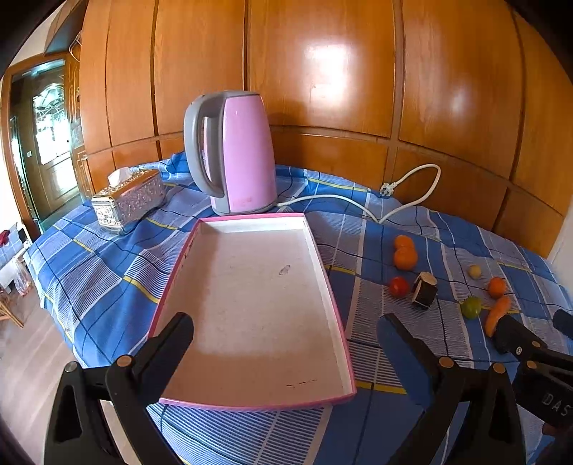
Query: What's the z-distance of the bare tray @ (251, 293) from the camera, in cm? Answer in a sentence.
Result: The camera is separated from the bare tray @ (251, 293) by 26.6 centimeters.
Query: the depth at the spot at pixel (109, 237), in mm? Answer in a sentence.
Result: Measured from the camera, the spot at pixel (109, 237) is 385 millimeters away.
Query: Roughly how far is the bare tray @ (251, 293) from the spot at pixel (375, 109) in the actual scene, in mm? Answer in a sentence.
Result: A straight line from the bare tray @ (251, 293) to the spot at pixel (375, 109) would be 484 millimeters long.
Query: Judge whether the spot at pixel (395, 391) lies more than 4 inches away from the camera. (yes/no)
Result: yes
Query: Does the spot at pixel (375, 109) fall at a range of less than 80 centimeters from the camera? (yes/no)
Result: yes
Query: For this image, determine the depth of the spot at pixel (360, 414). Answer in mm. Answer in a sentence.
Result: From the viewpoint of this photo, the spot at pixel (360, 414) is 147 millimeters away.
